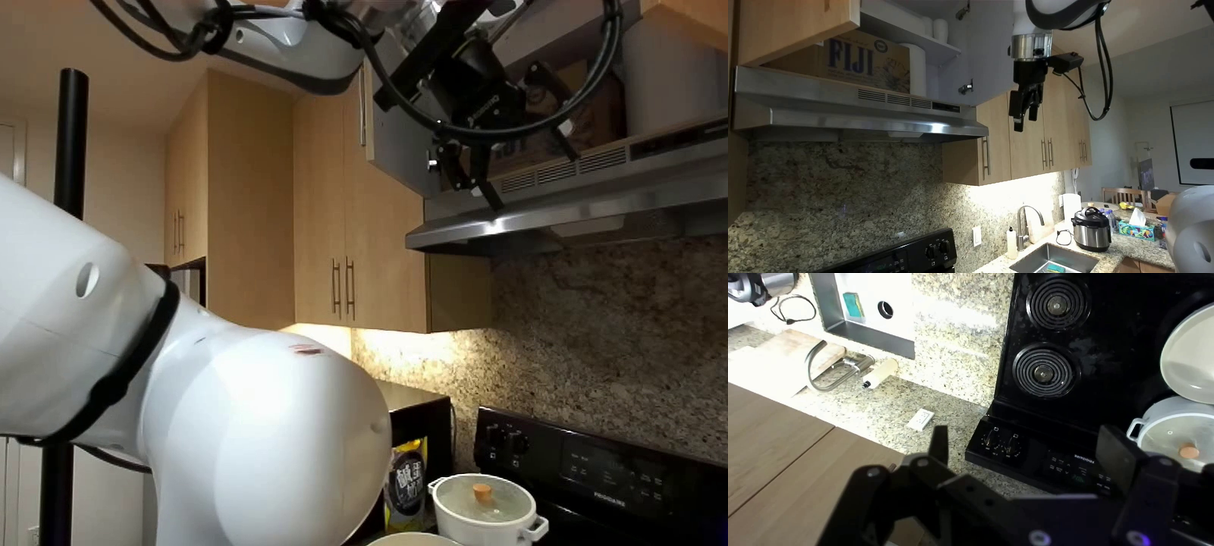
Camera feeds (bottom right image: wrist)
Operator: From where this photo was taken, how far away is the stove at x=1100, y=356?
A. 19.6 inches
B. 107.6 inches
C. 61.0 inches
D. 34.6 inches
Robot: D
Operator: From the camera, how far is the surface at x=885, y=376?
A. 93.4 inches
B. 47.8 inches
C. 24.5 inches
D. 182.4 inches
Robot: B
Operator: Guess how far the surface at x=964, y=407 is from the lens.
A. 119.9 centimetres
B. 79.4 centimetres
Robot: A
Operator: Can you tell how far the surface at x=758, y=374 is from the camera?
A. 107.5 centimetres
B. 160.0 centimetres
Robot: A
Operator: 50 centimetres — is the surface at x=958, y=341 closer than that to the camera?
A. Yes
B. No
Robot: B
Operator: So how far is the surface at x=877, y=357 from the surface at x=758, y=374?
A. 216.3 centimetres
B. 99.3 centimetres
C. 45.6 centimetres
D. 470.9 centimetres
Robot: C
